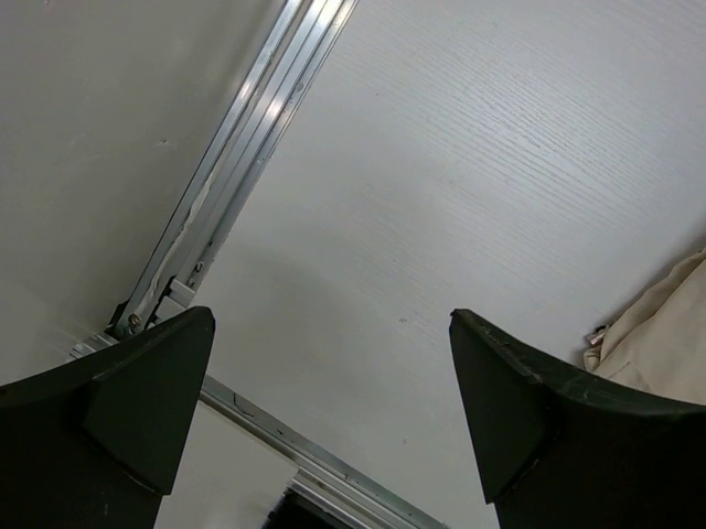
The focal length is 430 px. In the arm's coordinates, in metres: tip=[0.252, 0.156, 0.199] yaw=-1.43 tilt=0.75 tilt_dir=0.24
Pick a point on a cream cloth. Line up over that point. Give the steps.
Cream cloth: at (651, 352)
Going straight down, the gripper lands at: (362, 257)
Gap right in the image ≈ 0.205 m
Gap up in the image ≈ -0.060 m
Image right, in the arm's axes = (cos(yaw), sin(yaw)) = (cos(-1.43), sin(-1.43)) = (0.140, -0.990)
Image up, in the arm's axes = (-sin(yaw), cos(yaw)) = (0.990, 0.140)
Move = gap right · image right + gap up · image up = 0.205 · (0.140, -0.990) + (-0.060) · (0.990, 0.140) = (-0.031, -0.211) m
Goal = tip + move = (0.252, 0.156) + (-0.031, -0.211) = (0.221, -0.055) m
Length of the move = √((-0.031)² + (-0.211)²) = 0.213 m
Lined up already (within 0.02 m)? 0.213 ≥ 0.02, so no
